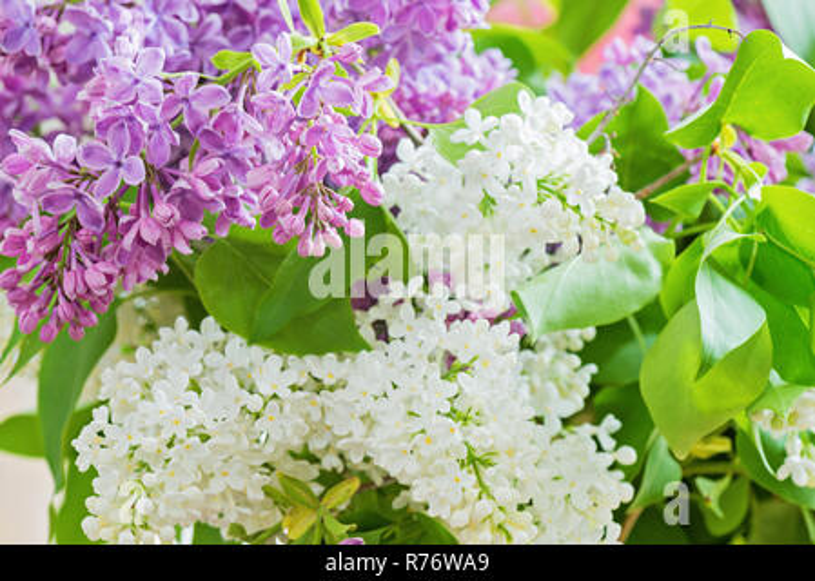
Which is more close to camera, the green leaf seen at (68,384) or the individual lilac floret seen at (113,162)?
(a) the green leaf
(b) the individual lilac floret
(b) the individual lilac floret
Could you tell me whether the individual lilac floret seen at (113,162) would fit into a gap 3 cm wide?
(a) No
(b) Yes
(b) Yes
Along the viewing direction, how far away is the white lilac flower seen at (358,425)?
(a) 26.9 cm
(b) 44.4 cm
(b) 44.4 cm
